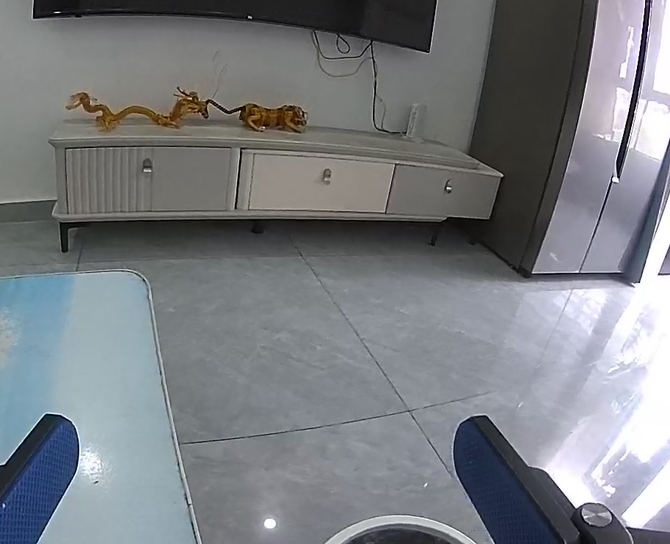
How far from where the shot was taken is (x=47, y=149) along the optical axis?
1409 millimetres

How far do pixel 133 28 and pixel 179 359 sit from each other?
3.879 feet

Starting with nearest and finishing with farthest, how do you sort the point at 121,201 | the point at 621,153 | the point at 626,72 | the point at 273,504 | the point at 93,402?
the point at 93,402
the point at 273,504
the point at 121,201
the point at 626,72
the point at 621,153

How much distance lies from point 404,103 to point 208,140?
3.134ft

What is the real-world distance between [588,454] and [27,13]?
2.239 metres

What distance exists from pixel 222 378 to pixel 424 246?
4.045ft

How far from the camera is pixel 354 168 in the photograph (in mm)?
1655

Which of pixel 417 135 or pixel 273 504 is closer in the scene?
pixel 273 504

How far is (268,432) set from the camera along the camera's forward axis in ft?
2.914

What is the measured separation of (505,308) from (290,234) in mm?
886

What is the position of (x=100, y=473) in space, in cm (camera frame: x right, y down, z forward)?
(-15.1, 13.3, 24.7)

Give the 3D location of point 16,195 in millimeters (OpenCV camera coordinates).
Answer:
(-1233, -321, 1438)

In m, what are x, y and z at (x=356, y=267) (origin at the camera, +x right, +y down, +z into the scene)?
(0.078, -0.017, 1.659)

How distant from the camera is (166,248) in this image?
1509mm

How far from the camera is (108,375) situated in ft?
1.077

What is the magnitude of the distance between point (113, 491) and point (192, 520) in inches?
2.19

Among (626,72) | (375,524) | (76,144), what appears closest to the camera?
(375,524)

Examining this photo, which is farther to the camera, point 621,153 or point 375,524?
point 621,153

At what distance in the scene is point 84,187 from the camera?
1279 millimetres

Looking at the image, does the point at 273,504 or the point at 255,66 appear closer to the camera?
the point at 273,504

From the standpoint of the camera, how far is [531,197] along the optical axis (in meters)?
1.814

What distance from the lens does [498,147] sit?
197.5 cm

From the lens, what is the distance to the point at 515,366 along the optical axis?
4.222ft
